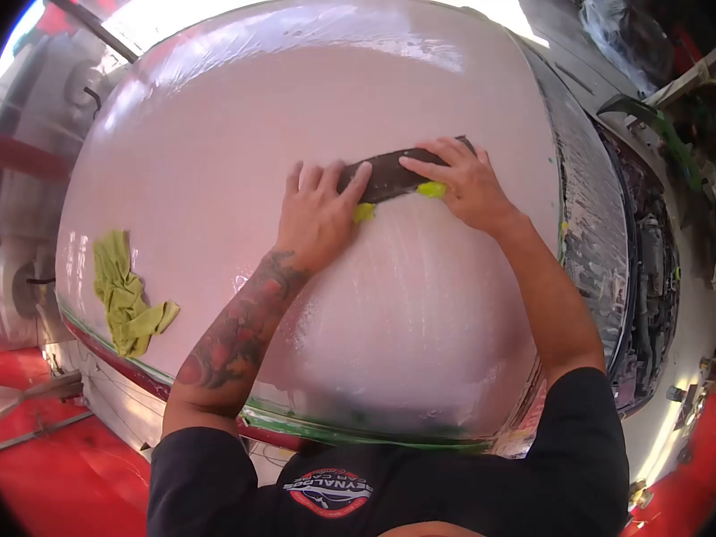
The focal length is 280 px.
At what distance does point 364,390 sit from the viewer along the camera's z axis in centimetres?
35.3

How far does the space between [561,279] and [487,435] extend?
0.957 feet

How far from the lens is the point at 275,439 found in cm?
37.0

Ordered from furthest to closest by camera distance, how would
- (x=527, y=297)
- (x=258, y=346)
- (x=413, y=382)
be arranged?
(x=413, y=382), (x=527, y=297), (x=258, y=346)

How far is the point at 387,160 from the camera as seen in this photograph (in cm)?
34.9

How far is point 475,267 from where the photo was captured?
359mm

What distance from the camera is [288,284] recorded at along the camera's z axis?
0.287m

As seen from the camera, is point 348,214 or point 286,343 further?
point 286,343

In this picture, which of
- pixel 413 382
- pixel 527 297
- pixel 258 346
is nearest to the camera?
pixel 258 346

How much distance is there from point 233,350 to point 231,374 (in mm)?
27

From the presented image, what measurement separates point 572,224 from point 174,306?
2.364ft

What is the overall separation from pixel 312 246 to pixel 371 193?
0.109m

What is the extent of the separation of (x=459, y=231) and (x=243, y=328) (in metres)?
0.298

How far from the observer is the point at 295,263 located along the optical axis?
0.957ft

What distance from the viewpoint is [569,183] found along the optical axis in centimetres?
41.4

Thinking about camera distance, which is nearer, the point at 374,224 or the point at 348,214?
the point at 348,214

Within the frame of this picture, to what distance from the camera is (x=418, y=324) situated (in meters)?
0.353

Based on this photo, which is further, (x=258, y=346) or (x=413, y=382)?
(x=413, y=382)

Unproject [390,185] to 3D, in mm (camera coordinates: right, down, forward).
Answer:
(42, -108, 347)

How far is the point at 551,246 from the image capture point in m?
0.381

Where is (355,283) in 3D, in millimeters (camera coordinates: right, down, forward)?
(-4, 20, 356)

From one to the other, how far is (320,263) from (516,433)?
0.497m

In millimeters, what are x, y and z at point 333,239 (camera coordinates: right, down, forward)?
(-26, -31, 303)
